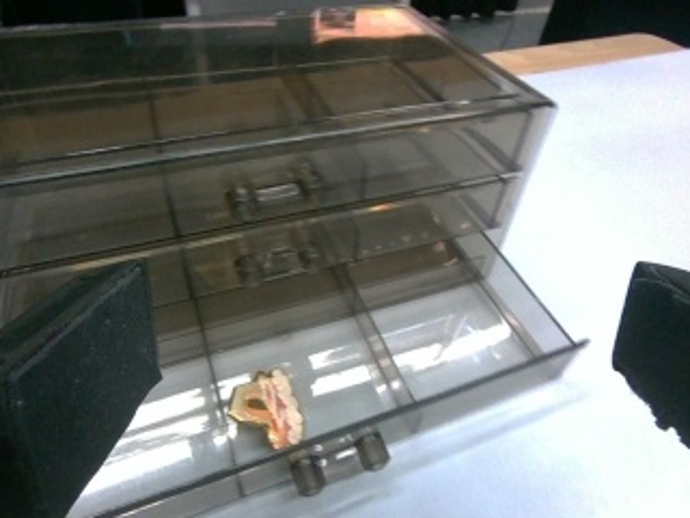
Operator: which is nearer, the spot at pixel (203, 59) or the spot at pixel (216, 469)
Robot: The spot at pixel (216, 469)
Operator: distance from camera to the spot at pixel (471, 154)?
Robot: 19.4 cm
Operator: Is the spot at pixel (382, 471) or is the spot at pixel (115, 158) the farther one from the camera?
Robot: The spot at pixel (382, 471)
Operator: Which is nearer in depth, the spot at pixel (337, 402) or the spot at pixel (606, 244)?
Robot: The spot at pixel (337, 402)
